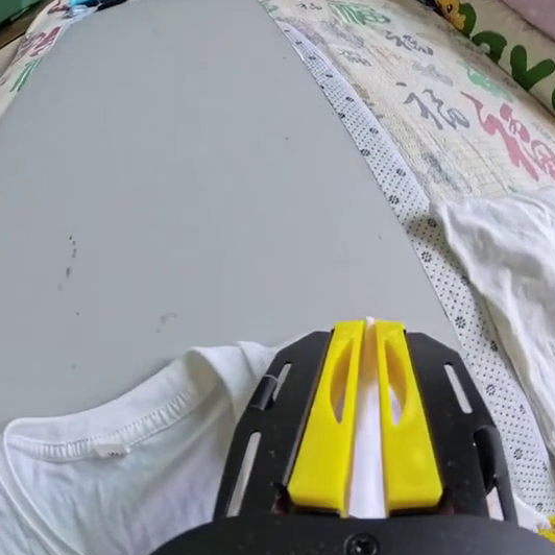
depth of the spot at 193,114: 0.281 m
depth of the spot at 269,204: 0.233 m
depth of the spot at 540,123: 0.442 m
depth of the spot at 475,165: 0.299 m
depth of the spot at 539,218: 0.232 m
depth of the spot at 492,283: 0.208 m
